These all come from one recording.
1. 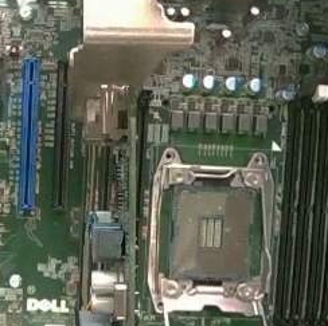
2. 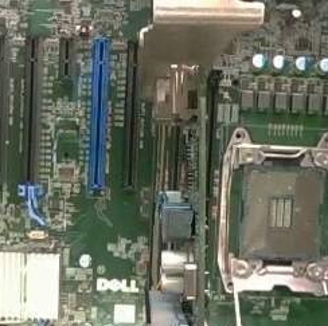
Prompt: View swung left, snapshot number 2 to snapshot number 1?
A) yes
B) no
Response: B) no

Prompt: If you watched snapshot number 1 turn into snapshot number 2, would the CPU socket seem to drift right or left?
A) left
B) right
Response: B) right

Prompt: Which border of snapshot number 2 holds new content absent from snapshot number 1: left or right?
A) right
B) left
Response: B) left

